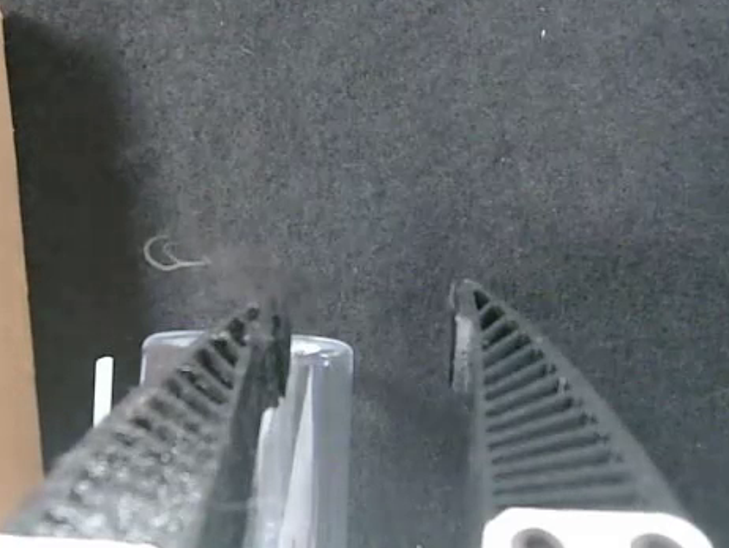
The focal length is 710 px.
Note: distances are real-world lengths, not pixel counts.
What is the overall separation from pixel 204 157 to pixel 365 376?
0.07 m

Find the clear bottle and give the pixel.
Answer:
(321, 454)

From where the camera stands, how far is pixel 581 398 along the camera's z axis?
0.369 ft

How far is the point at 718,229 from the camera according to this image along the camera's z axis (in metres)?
0.17

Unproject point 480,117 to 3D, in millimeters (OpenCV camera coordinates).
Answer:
(28, -38, 172)

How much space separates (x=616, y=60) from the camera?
0.17m

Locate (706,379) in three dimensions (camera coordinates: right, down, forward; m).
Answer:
(0.075, 0.023, 0.160)

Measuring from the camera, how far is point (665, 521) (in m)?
0.09

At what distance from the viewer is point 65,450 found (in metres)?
0.17

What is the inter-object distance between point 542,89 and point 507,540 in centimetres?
11.7

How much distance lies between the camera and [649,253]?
6.49 inches

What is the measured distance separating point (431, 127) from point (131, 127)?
7.5 centimetres

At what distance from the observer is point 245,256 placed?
0.17 m

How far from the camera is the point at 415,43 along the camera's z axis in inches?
6.93

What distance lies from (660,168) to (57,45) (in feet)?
0.50
